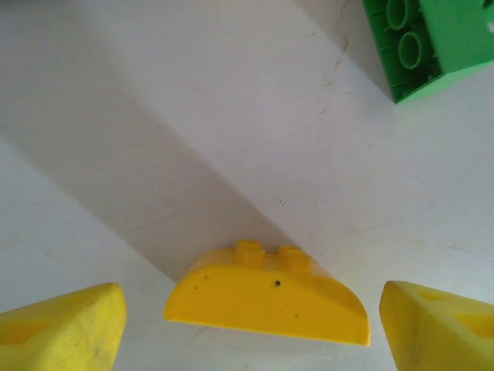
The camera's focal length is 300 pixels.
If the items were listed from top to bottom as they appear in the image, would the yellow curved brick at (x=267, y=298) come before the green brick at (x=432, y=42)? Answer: No.
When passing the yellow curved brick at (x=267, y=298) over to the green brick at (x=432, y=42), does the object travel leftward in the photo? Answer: No.
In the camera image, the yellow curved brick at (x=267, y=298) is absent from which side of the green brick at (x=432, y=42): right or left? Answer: Right.
